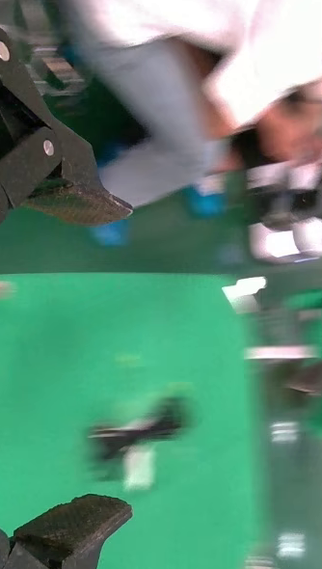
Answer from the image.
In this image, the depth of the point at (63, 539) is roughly 4.2 inches.
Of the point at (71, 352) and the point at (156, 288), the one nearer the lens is the point at (71, 352).
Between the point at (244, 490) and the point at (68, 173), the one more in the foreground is the point at (68, 173).
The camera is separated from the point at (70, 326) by 20.3 inches.
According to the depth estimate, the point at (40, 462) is 18.3 inches from the camera.
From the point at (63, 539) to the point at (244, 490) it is 28.4 inches.
